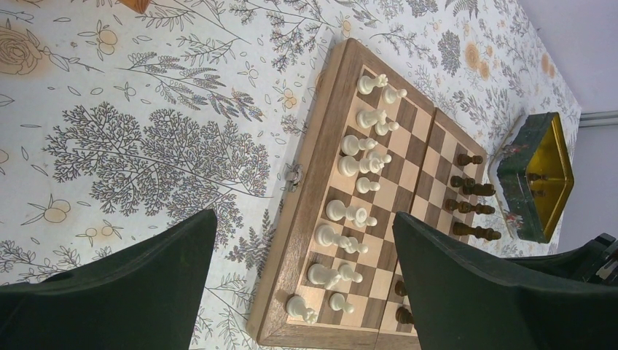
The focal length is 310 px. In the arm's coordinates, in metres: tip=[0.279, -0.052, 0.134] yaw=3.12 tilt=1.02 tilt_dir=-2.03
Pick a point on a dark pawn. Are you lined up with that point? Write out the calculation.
Dark pawn: pixel (404, 317)
Where the gripper would land if lowered straight down: (217, 201)
Offset right in the picture ≈ 0.203 m
Offset up in the picture ≈ -0.136 m
Picture right, in the arm's axes = (cos(yaw), sin(yaw)) = (cos(3.12), sin(3.12)) = (-1.000, 0.022)
Picture up, in the arm's axes = (-sin(yaw), cos(yaw)) = (-0.022, -1.000)
Move = offset right · picture right + offset up · picture up = 0.203 · (-1.000, 0.022) + (-0.136) · (-0.022, -1.000) = (-0.200, 0.140) m
New position = tip + move = (0.279, -0.052) + (-0.200, 0.140) = (0.079, 0.088) m
Distance to move = √((-0.200)² + 0.140²) = 0.244 m
Lined up (within 0.02 m)? 0.244 ≥ 0.02, so no
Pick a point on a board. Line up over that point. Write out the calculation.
Board: pixel (428, 134)
Where the gripper would land if lowered straight down: (217, 201)
Offset right in the picture ≈ 0.243 m
Offset up in the picture ≈ 0.073 m
Picture right, in the arm's axes = (cos(yaw), sin(yaw)) = (cos(3.12), sin(3.12)) = (-1.000, 0.022)
Picture up, in the arm's axes = (-sin(yaw), cos(yaw)) = (-0.022, -1.000)
Move = offset right · picture right + offset up · picture up = 0.243 · (-1.000, 0.022) + 0.073 · (-0.022, -1.000) = (-0.245, -0.068) m
New position = tip + move = (0.279, -0.052) + (-0.245, -0.068) = (0.034, -0.120) m
Distance to move = √((-0.245)² + (-0.068)²) = 0.254 m
Already lined up (within 0.02 m)? 0.254 ≥ 0.02, so no
